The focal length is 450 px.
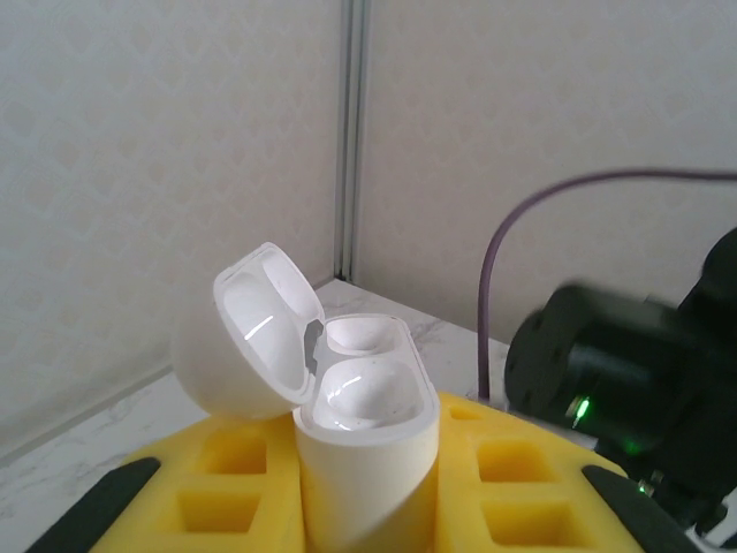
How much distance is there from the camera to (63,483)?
1.483ft

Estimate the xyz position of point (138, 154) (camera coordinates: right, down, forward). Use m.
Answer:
(-0.258, -0.138, 0.511)

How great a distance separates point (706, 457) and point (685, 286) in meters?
0.511

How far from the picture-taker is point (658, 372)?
0.194 m

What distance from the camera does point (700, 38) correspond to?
0.523 m

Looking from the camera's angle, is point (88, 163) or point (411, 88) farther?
point (411, 88)

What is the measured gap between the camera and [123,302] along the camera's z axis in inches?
21.98

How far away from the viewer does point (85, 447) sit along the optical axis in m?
0.493

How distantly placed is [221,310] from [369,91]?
0.801 meters

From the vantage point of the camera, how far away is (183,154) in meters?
0.561

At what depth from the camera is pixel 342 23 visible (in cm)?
73.3

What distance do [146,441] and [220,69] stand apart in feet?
1.492

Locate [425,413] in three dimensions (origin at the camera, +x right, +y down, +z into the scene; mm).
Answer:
(8, 19, 62)

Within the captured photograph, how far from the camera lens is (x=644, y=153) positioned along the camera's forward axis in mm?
595

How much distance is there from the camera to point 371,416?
6.8 centimetres

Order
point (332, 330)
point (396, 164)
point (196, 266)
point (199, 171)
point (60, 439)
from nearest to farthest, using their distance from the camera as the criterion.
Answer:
point (332, 330) < point (60, 439) < point (199, 171) < point (196, 266) < point (396, 164)

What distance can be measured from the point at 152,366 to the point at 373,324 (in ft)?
2.064

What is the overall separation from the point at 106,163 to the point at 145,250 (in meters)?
0.118

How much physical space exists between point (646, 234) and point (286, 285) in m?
0.676

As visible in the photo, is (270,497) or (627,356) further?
(627,356)

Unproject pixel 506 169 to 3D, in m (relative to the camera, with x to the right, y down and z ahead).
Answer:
(0.221, -0.166, 0.705)

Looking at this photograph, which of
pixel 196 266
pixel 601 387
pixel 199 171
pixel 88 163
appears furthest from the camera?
pixel 196 266

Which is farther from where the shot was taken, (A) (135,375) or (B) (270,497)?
(A) (135,375)
